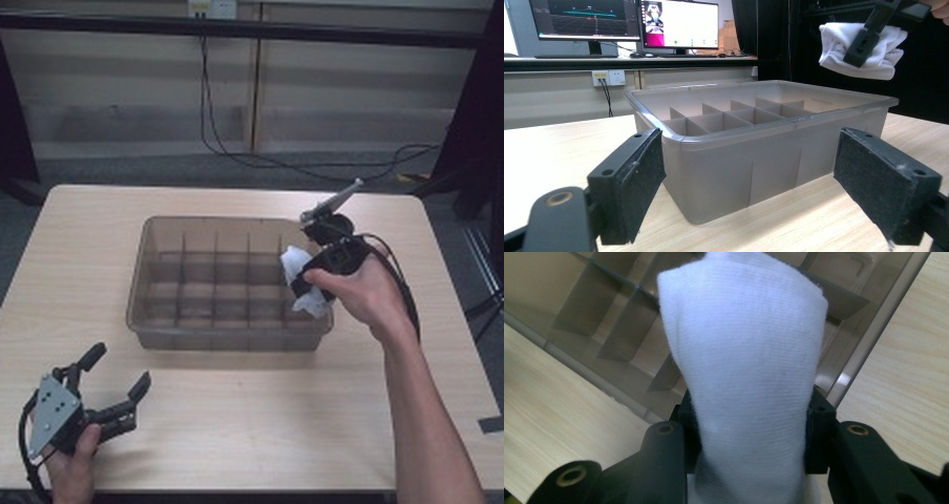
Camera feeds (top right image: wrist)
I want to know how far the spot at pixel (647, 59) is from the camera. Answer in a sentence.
The camera sees the spot at pixel (647, 59) at a depth of 1238 millimeters.
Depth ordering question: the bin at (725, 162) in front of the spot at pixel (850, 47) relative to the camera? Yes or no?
yes
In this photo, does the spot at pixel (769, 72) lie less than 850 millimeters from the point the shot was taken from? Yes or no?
no
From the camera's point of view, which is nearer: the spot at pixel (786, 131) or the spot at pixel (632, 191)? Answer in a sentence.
Of the spot at pixel (786, 131) and the spot at pixel (632, 191), the one in front from the camera's view is the spot at pixel (632, 191).
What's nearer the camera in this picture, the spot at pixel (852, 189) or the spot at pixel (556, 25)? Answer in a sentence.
Between the spot at pixel (852, 189) and the spot at pixel (556, 25), the lens is nearest to the spot at pixel (852, 189).
